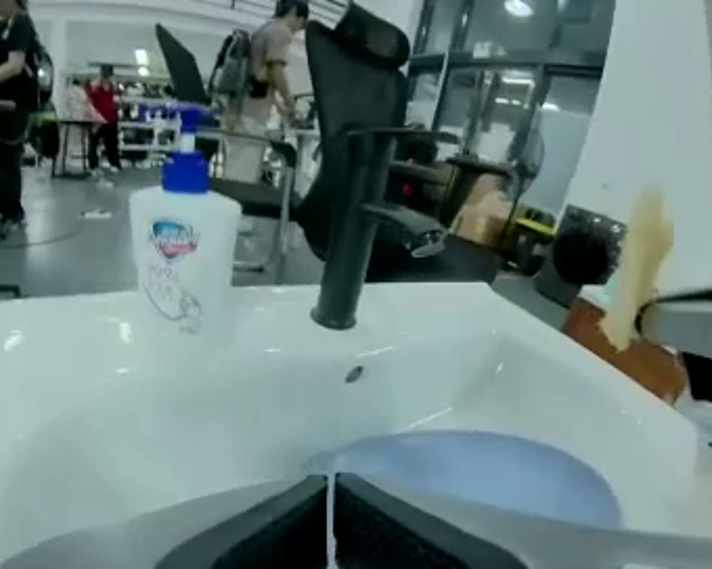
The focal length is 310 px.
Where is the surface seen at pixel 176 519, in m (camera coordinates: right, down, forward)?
(-0.044, 0.058, 0.059)

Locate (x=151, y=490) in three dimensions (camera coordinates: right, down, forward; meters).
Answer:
(-0.154, 0.154, 0.182)

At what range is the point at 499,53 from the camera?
368.9 centimetres

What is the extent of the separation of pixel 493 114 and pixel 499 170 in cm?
370.4

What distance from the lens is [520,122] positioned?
3.629 metres

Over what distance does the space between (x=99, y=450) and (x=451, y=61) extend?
18.456 ft

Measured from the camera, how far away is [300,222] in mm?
906

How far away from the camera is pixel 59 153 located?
114.58 inches

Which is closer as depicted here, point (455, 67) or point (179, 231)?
point (179, 231)

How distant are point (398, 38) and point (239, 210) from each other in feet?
3.771

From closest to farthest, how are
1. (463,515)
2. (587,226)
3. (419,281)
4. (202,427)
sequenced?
(463,515) < (202,427) < (419,281) < (587,226)

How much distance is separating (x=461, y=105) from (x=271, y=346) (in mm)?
5055

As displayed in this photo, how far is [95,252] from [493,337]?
1.790 m

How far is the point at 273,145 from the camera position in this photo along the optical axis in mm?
907

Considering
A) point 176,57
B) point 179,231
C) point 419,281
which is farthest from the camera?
point 176,57

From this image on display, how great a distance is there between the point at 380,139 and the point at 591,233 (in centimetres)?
293.2

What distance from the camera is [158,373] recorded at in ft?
0.633

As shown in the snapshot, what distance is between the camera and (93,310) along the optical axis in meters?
0.215

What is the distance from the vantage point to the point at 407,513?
0.071 meters

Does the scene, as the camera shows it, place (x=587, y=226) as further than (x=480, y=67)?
No

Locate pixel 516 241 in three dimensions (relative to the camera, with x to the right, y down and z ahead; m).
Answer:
(1.861, -0.520, 3.511)

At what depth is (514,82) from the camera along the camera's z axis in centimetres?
361.8

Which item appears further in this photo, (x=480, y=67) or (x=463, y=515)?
(x=480, y=67)
